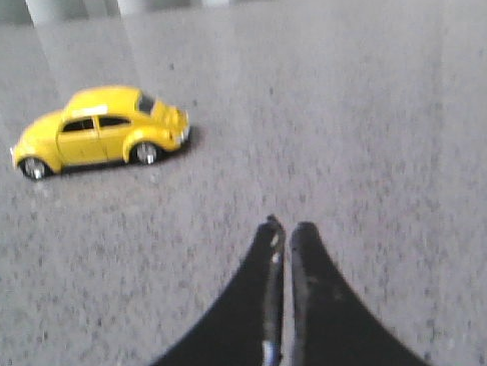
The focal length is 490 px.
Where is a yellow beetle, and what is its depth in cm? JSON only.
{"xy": [110, 123], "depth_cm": 30.0}
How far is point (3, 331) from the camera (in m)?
0.20
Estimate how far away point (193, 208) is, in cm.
26.2
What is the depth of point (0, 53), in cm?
56.5
